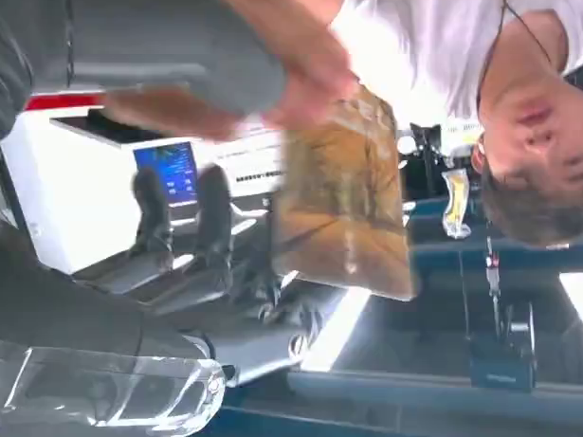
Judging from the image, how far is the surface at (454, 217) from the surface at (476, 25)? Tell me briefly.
Straight line: 1.297m.
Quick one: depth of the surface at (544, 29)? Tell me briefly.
0.602m.
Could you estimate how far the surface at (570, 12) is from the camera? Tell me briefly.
Roughly 0.606m.
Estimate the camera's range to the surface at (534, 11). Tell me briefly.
Approximately 0.606m.
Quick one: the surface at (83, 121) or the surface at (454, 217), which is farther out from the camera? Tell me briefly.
It's the surface at (454, 217).
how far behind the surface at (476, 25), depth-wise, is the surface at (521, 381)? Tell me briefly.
Looks like 1.158m.
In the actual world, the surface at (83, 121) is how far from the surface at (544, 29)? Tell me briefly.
It's about 1.192m.
